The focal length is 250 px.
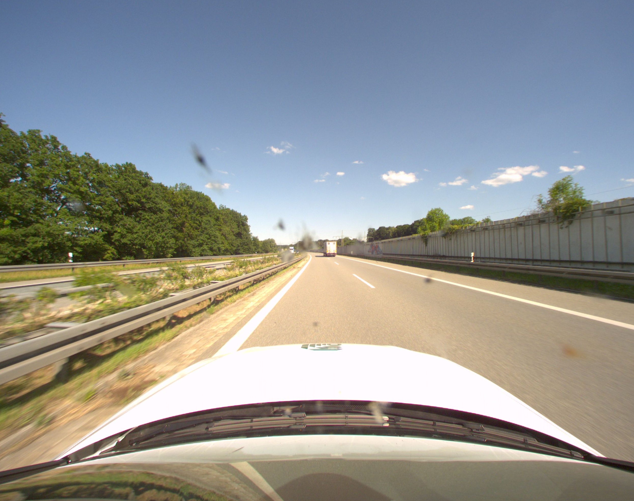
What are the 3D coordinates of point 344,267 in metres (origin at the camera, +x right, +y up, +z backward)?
(2.53, -1.52, -22.64)

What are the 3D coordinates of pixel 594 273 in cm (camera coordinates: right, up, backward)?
(892, -72, -787)

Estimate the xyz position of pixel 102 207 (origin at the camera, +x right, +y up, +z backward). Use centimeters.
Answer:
(-4146, 821, -4795)

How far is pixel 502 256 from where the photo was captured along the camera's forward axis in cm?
1444

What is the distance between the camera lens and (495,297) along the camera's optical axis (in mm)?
7388

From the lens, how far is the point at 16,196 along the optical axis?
2907 centimetres

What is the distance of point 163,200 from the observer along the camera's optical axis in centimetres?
6115

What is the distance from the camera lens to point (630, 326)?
472 cm

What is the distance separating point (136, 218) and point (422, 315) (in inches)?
2326

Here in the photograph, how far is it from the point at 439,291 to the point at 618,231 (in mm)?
6822

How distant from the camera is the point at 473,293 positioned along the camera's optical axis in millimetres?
8245

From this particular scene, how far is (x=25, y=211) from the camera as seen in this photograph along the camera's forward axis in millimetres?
30667

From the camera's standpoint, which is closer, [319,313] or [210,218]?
[319,313]

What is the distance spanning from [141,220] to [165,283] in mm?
55668

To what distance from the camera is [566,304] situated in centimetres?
628

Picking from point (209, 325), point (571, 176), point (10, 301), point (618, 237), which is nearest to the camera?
point (10, 301)

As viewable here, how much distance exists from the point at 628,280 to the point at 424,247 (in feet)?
60.5

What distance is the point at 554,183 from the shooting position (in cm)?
1528

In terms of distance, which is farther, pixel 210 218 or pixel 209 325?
pixel 210 218

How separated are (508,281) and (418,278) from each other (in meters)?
3.73

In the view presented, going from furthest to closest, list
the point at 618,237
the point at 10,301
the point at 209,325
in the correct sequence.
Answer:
the point at 618,237 → the point at 209,325 → the point at 10,301

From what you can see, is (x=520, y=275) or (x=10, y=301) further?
(x=520, y=275)

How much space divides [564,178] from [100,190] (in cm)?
5747
